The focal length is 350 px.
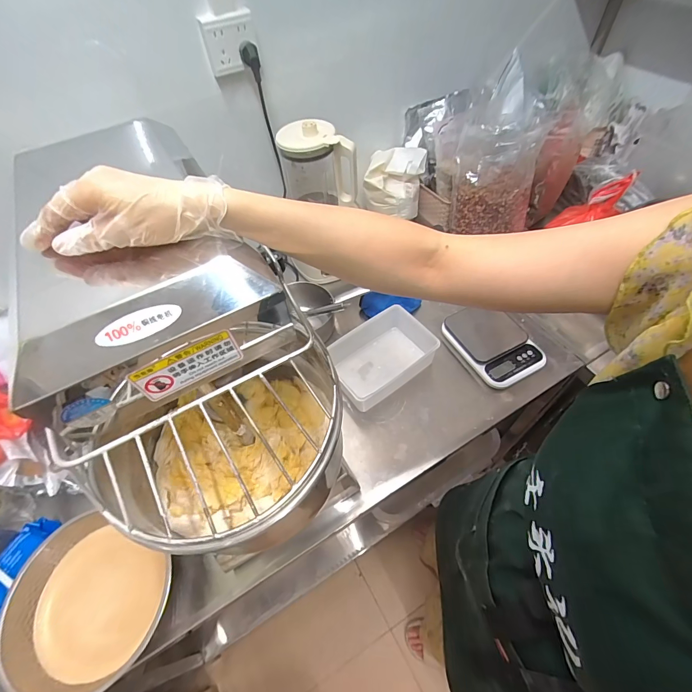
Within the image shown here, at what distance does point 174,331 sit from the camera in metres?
0.300

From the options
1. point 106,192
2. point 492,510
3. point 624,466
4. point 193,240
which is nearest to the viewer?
point 624,466

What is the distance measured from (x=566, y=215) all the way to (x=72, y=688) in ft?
4.389

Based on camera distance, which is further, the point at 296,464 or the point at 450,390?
the point at 450,390

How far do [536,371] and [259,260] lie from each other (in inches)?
25.78

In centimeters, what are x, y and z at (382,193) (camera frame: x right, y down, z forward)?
(9.8, -41.1, 95.2)

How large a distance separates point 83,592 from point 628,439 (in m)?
0.777

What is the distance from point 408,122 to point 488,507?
3.194 ft

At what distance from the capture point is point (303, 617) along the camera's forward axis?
1149 millimetres

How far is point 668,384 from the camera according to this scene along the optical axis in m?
0.236

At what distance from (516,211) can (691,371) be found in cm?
77.2

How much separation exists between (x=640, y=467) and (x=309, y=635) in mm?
1270

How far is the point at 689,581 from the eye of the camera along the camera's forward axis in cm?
19.3

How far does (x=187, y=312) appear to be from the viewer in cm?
30.3

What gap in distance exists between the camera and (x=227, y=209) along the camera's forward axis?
30.6 cm

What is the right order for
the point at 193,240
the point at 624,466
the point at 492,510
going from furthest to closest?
the point at 492,510
the point at 193,240
the point at 624,466

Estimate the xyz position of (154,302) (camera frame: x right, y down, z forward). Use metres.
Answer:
(-0.160, -0.036, 0.294)

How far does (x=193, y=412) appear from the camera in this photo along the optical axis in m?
0.551

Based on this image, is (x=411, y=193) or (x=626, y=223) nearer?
(x=626, y=223)

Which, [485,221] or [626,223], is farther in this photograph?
[485,221]

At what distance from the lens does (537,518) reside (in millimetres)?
317

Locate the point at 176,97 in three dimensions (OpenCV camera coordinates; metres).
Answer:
(-0.361, -0.530, 0.752)

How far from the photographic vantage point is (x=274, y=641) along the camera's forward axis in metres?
1.117
